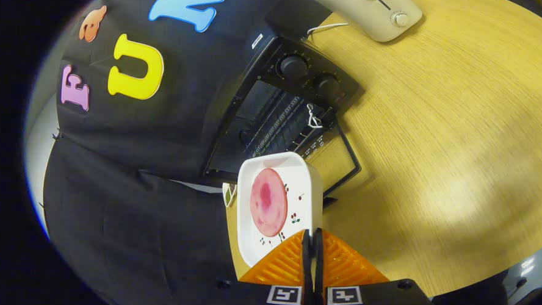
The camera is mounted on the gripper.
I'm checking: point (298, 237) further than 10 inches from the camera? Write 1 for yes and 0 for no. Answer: 0
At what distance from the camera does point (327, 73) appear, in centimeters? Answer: About 21.7 centimeters from the camera.
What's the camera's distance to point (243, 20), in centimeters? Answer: Estimated at 51.0 centimeters.
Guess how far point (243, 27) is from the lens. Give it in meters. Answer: 0.529 meters.
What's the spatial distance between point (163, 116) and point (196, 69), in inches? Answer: It's about 10.8 inches.
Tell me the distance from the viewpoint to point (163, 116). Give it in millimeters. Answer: Approximately 741 millimeters.
